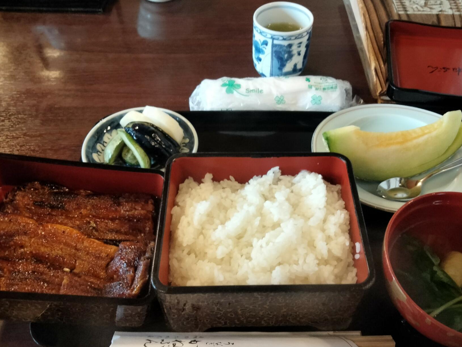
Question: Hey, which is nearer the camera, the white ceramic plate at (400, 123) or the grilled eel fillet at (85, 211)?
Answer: The grilled eel fillet.

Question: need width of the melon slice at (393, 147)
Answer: Approximately 3.7 cm.

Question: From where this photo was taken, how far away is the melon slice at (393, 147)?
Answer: Approximately 43.8 cm.

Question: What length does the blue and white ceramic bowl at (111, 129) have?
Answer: Approximately 10.3 cm.

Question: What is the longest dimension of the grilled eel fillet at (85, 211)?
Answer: Approximately 11.5 cm.

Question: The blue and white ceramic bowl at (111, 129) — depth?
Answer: Approximately 46.7 cm.

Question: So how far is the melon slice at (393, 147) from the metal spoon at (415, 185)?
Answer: Approximately 3.8 cm.

